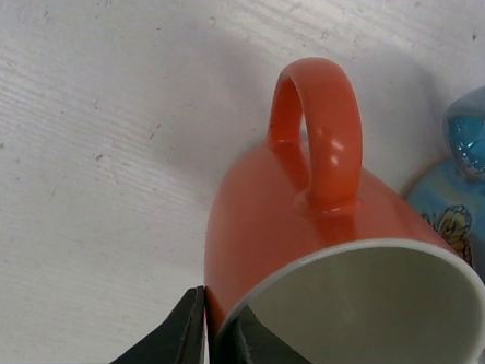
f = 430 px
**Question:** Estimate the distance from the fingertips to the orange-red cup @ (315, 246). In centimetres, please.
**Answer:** 5.7 centimeters

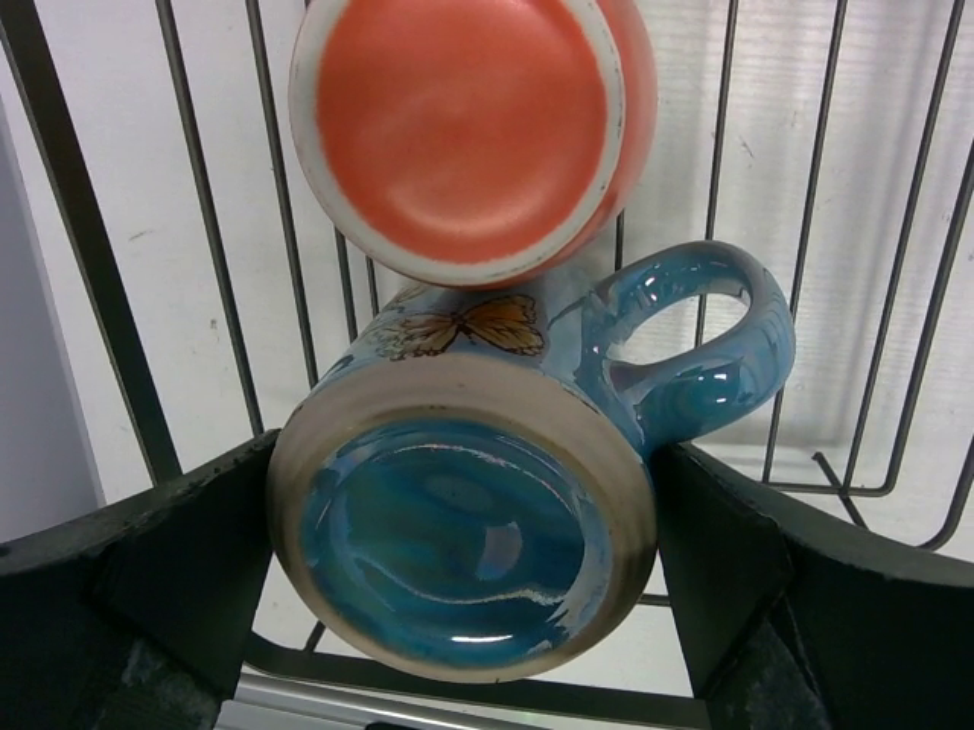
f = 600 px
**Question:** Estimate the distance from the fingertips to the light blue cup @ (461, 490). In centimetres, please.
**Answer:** 4.1 centimeters

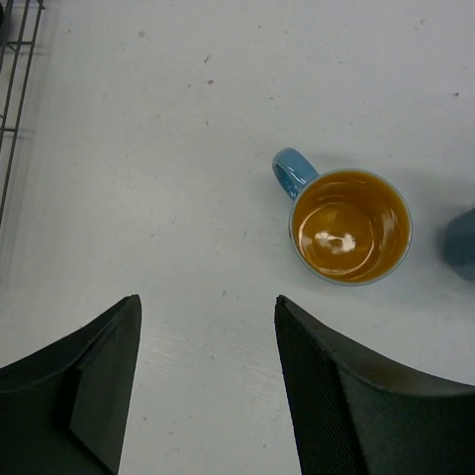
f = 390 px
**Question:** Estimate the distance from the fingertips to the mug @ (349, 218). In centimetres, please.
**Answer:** 26.6 centimeters

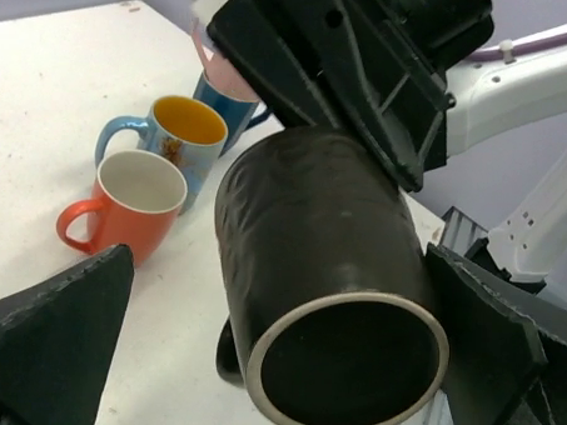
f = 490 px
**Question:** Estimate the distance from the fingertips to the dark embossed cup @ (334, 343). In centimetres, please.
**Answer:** 3.2 centimeters

